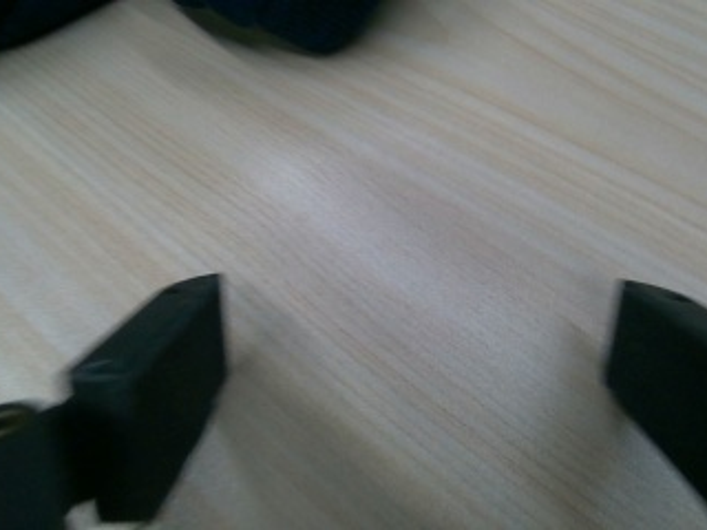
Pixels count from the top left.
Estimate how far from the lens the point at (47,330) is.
I'd say 11.2 cm.
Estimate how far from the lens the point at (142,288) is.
I'd say 11.5 cm.
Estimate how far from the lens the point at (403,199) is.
I'd say 12.3 cm.
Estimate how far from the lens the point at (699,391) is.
I'd say 6.5 cm.
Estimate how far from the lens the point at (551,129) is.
I'd say 13.0 cm.
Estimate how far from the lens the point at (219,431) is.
I'd say 10.2 cm.
